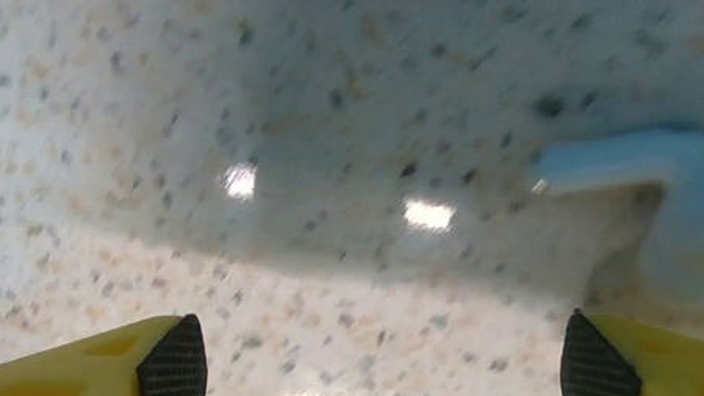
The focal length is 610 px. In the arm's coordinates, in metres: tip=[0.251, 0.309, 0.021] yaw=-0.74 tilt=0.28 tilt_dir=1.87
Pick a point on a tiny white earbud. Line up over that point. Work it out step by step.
Tiny white earbud: pixel (701, 208)
Where the gripper would land: (397, 304)
Error right in the picture ≈ 0.043 m
Error up in the picture ≈ 0.022 m
Picture right, in the arm's axes = (cos(yaw), sin(yaw)) = (cos(-0.74), sin(-0.74)) = (0.738, -0.674)
Picture up, in the arm's axes = (-sin(yaw), cos(yaw)) = (0.674, 0.738)
Move = error right × picture right + error up × picture up = 0.043 × (0.738, -0.674) + 0.022 × (0.674, 0.738) = (0.047, -0.013) m
Goal = tip + move = (0.251, 0.309) + (0.047, -0.013) = (0.298, 0.296) m
Distance to move = √(0.047² + (-0.013)²) = 0.049 m
Lined up before the move (within 0.02 m)? 0.049 ≥ 0.02, so no
